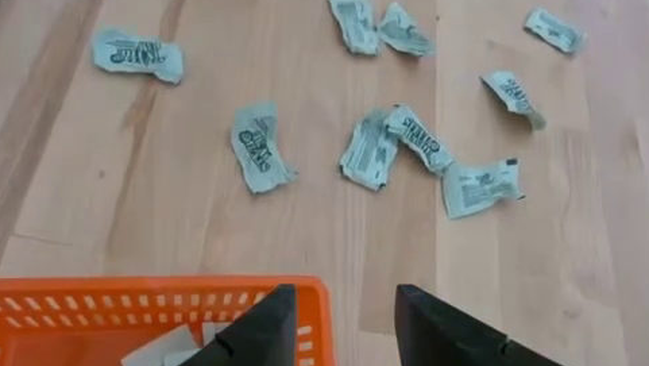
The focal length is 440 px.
range to the orange tray at (111, 295) from gripper tips: 108 millimeters
